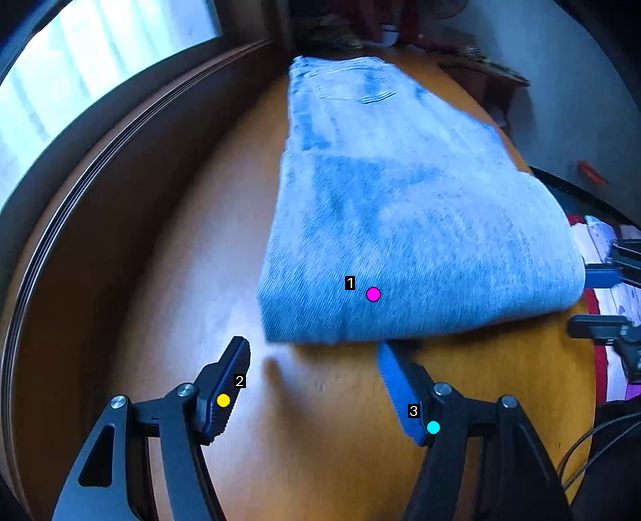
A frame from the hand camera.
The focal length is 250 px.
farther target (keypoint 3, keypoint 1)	keypoint 1
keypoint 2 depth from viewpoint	8 centimetres
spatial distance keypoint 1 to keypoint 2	8 centimetres
